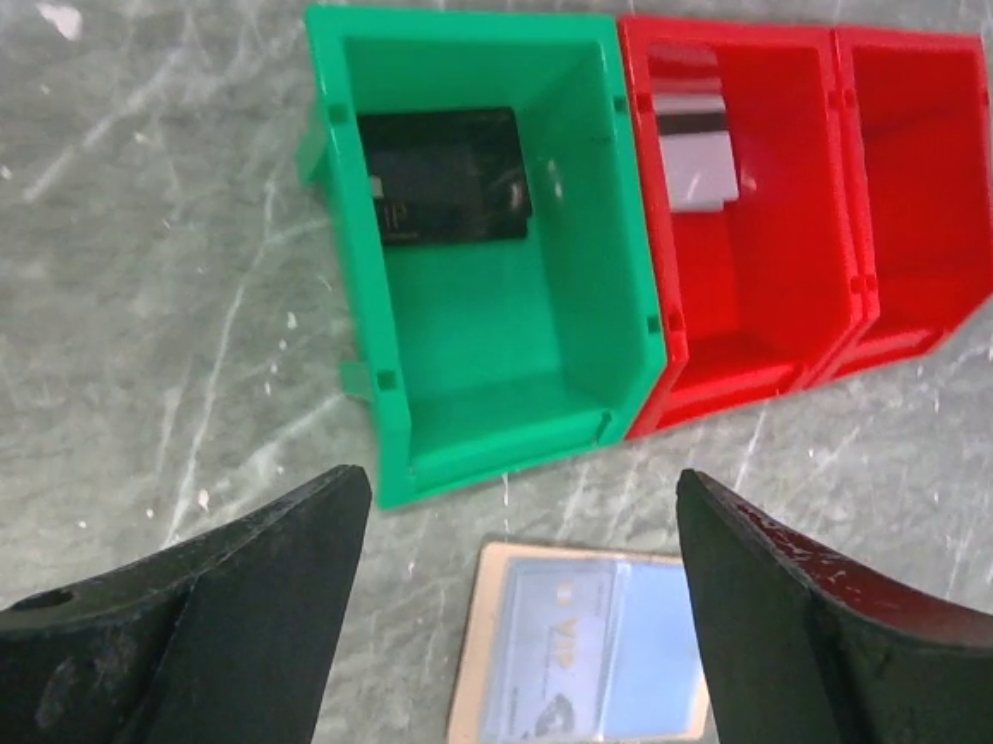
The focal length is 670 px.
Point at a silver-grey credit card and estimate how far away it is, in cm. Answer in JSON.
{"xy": [554, 636], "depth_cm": 34.6}
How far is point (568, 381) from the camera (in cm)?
34.2
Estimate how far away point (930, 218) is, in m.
0.408
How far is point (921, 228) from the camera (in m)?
0.414
